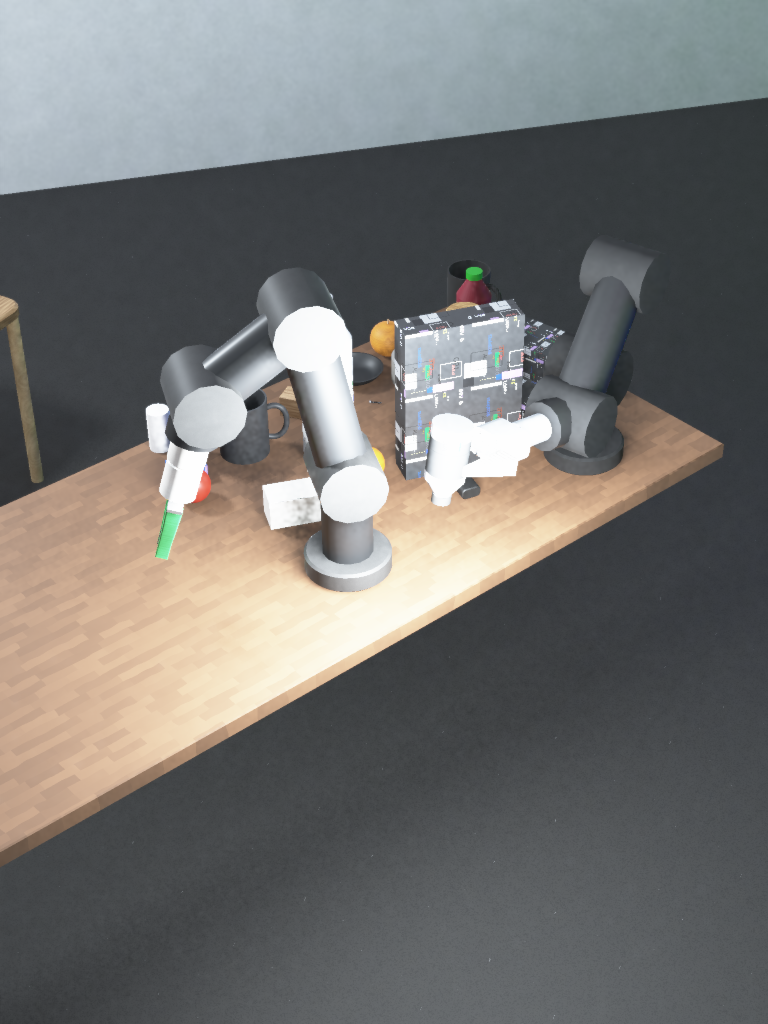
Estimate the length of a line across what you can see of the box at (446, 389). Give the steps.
Actual span ≈ 21.3 cm
Endpoints: (395, 390), (521, 388)
Span in pixels = √((521 - 395)² + (390 - 388)²) = 126 px
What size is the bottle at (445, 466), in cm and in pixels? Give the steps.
Actual span ≈ 14.1 cm
Endpoints: (439, 505), (454, 414)
Span in pixels = √((454 - 439)² + (505 - 414)²) = 92 px
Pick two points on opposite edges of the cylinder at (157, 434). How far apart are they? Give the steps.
Actual span ≈ 8.4 cm
Endpoints: (156, 404), (159, 452)
Span in pixels = √((159 - 156)² + (452 - 404)²) = 48 px
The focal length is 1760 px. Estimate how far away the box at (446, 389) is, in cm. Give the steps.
Depth = focal length · actual span / span in pixels = 1760 · 21.3 / 126 = 297.5 cm
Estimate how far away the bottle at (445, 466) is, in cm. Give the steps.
Depth = focal length · actual span / span in pixels = 1760 · 14.1 / 92 = 269.7 cm
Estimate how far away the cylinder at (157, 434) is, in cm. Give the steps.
Depth = focal length · actual span / span in pixels = 1760 · 8.4 / 48 = 308.0 cm
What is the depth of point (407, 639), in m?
3.597
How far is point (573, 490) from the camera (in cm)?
294.7
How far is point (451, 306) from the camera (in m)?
3.203
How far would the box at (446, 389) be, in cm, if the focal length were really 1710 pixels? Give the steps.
Depth = focal length · actual span / span in pixels = 1710 · 21.3 / 126 = 289.1 cm
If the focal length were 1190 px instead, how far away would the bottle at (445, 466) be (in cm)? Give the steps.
Depth = focal length · actual span / span in pixels = 1190 · 14.1 / 92 = 182.4 cm
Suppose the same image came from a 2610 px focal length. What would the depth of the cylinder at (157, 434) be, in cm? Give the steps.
Depth = focal length · actual span / span in pixels = 2610 · 8.4 / 48 = 456.8 cm
